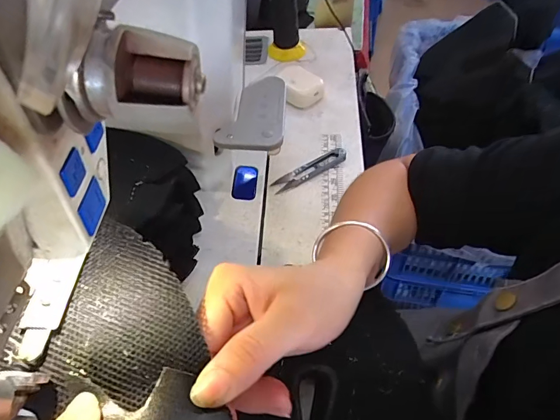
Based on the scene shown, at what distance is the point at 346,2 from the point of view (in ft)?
2.173

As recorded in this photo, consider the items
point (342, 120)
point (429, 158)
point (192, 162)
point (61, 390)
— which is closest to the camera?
point (61, 390)

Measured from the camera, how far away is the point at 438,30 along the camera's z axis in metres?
0.918

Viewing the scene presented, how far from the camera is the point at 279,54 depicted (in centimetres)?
62.8

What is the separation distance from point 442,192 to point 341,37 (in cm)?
41.2

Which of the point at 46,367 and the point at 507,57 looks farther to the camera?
the point at 507,57

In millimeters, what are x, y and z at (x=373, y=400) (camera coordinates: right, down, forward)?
(70, 143, 298)

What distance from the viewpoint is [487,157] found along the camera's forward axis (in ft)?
1.063

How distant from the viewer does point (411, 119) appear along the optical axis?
0.762m

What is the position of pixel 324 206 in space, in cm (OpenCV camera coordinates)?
(5.1, -0.4, 45.3)

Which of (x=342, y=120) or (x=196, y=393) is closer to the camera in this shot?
(x=196, y=393)

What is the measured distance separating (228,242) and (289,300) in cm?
24.5

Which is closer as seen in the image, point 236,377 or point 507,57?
point 236,377

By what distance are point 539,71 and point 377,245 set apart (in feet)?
2.616

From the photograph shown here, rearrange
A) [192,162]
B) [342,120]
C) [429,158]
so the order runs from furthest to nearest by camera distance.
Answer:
[342,120] > [192,162] > [429,158]

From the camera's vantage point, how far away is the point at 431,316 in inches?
21.07

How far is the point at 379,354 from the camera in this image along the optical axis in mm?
319

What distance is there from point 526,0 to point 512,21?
4.2 cm

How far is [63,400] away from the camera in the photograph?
0.164 metres

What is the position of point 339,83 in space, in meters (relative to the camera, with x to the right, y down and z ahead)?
(0.085, -0.182, 0.570)

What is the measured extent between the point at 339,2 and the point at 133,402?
0.672m

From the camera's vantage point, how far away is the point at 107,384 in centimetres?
17.1

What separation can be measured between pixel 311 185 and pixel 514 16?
2.167 ft
